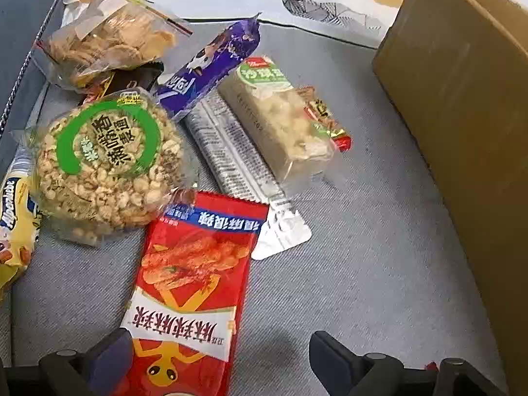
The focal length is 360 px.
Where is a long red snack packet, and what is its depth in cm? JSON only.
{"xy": [183, 314], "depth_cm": 17.2}
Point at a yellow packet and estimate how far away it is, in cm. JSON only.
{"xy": [10, 234], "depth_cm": 16.4}
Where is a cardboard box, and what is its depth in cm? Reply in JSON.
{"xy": [515, 123], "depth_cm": 15.7}
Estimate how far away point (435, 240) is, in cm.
22.3
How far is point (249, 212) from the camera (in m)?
0.204
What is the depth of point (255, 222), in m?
0.201
